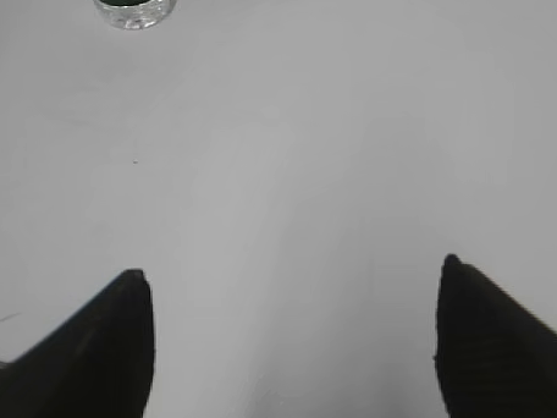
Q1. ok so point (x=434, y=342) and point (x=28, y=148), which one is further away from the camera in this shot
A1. Point (x=28, y=148)

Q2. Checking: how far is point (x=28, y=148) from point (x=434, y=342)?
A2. 29.3 cm

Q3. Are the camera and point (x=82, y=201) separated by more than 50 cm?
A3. Nope

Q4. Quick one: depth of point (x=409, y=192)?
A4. 40.3 cm

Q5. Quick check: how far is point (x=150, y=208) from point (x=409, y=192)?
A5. 17.2 cm

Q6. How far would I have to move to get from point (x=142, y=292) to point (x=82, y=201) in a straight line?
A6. 30.3 cm

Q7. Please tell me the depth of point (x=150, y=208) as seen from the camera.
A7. 39.4 cm

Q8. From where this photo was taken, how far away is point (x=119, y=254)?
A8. 37.7 cm

